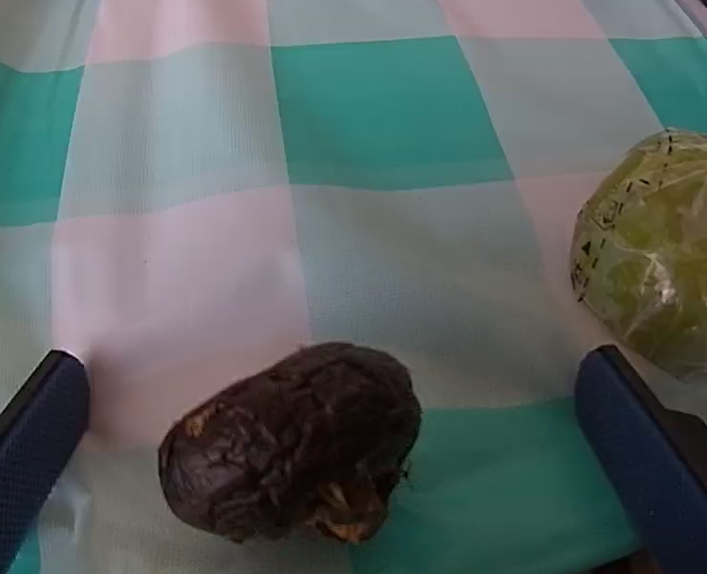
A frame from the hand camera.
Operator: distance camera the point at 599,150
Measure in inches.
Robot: The depth is 5.9 inches.
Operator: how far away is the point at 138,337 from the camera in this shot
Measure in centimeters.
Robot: That's 11.5 centimeters.
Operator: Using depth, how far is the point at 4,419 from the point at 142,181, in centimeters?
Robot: roughly 7.0 centimeters
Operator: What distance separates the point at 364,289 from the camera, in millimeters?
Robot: 123 millimeters.
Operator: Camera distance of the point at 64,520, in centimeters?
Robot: It's roughly 9.3 centimeters from the lens.
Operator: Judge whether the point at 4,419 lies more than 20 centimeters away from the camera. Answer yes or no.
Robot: no
